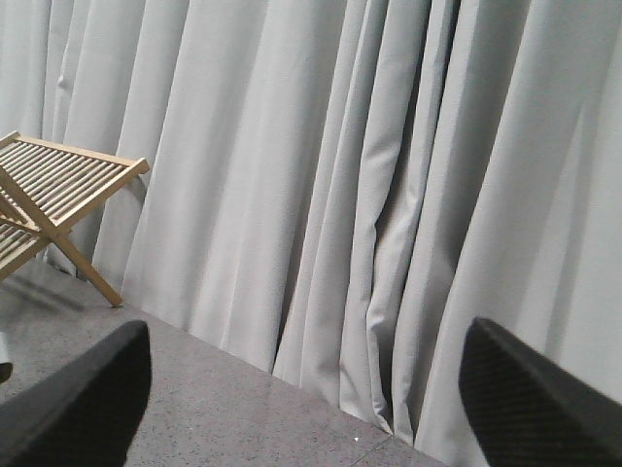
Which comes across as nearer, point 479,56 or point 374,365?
point 479,56

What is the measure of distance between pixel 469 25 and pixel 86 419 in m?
0.579

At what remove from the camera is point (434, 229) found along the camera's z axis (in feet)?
1.856

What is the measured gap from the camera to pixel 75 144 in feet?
3.343

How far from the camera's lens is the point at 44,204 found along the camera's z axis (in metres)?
0.836

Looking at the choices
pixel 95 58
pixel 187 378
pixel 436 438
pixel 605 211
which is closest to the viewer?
pixel 605 211

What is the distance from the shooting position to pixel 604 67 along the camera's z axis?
1.752 feet

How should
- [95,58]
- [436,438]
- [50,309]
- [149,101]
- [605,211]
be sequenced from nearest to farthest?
[605,211] < [436,438] < [50,309] < [149,101] < [95,58]

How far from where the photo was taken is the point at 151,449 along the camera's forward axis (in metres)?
0.473

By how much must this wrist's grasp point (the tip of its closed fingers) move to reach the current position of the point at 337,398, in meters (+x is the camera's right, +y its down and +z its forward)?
(0.032, 0.209, 0.540)

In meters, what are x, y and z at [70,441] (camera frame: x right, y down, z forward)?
(-0.040, 0.035, 0.078)

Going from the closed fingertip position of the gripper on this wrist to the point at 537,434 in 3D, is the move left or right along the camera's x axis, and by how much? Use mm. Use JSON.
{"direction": "right", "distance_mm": 39}

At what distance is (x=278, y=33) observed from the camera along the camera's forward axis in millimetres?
725

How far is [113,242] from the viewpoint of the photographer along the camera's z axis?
92.7cm

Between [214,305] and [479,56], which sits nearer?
[479,56]

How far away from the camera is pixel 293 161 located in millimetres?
718

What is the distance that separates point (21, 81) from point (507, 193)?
1165 millimetres

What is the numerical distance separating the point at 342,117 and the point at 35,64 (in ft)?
2.912

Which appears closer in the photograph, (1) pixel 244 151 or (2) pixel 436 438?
(2) pixel 436 438

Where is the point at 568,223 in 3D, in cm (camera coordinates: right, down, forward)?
(28.6, 0.0, 54.1)

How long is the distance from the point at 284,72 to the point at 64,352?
500 millimetres

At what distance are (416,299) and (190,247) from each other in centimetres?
42.8

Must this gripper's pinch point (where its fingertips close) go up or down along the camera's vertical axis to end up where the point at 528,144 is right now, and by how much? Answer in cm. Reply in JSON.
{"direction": "up", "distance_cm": 11.9}

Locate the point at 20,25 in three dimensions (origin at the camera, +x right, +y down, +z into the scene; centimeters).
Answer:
(-71.5, -48.0, 116.7)

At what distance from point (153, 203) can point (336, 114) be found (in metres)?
0.404

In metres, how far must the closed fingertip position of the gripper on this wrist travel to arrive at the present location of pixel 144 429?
0.467

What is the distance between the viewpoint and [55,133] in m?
1.092
